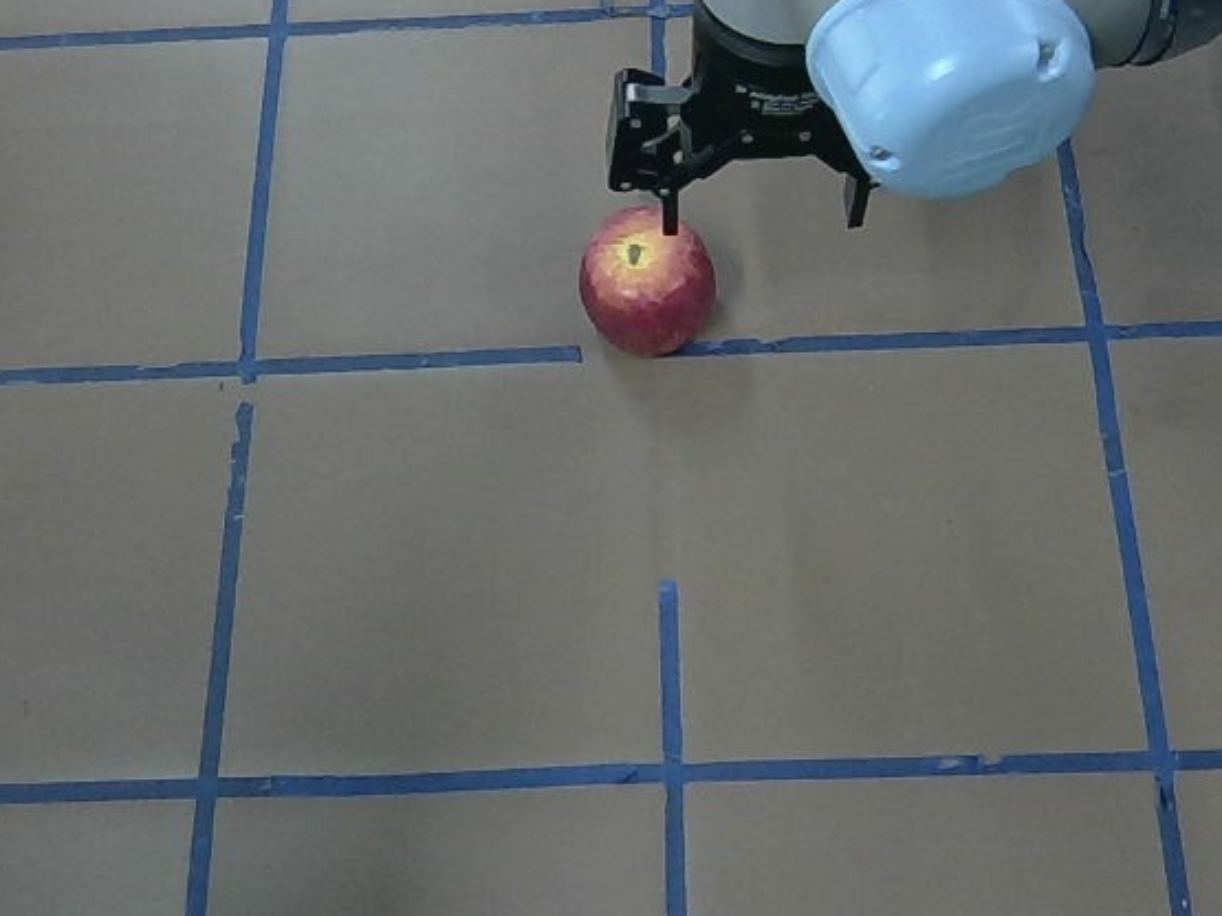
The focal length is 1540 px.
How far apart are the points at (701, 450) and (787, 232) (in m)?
0.145
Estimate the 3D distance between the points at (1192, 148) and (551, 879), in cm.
56.0
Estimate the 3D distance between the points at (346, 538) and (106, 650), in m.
0.140
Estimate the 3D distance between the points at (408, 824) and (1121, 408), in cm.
44.5
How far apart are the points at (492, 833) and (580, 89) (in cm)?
45.1
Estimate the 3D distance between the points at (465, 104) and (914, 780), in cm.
48.3
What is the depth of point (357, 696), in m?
0.810
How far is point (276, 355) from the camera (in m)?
0.900
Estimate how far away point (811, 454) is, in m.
0.856
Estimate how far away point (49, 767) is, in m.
0.803
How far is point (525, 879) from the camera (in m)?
0.769
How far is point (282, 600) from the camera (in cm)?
83.5
